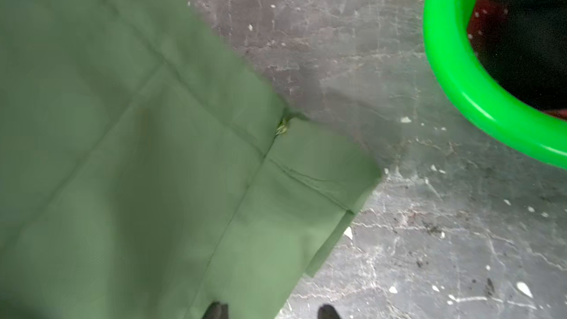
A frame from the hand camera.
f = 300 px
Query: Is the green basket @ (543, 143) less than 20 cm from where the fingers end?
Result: yep
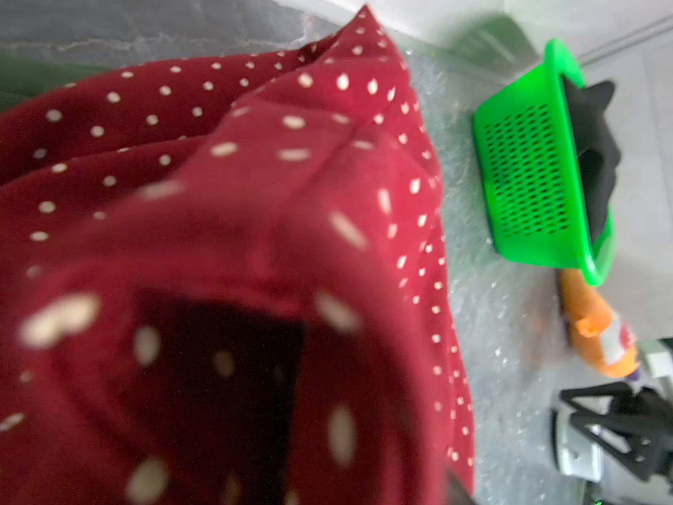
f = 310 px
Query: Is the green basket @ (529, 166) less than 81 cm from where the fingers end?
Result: yep
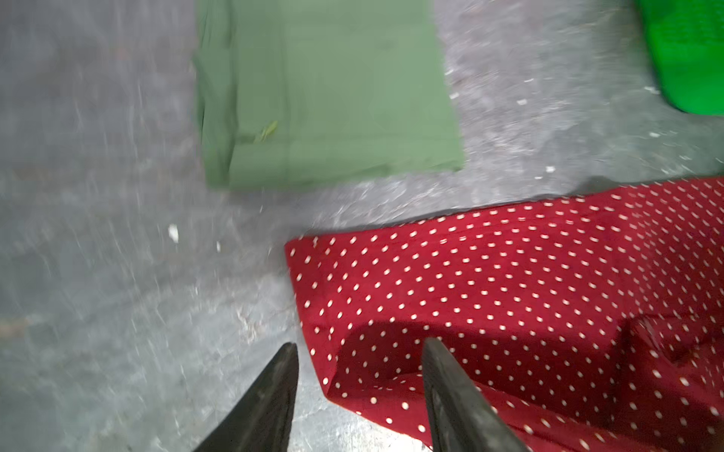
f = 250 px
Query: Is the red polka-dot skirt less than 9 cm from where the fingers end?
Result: nope
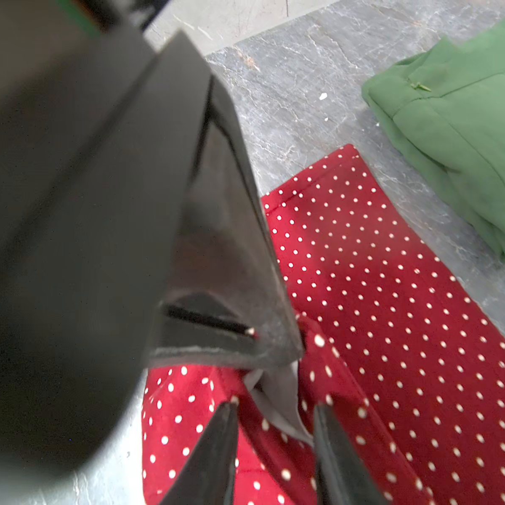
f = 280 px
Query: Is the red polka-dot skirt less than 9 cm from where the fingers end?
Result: nope
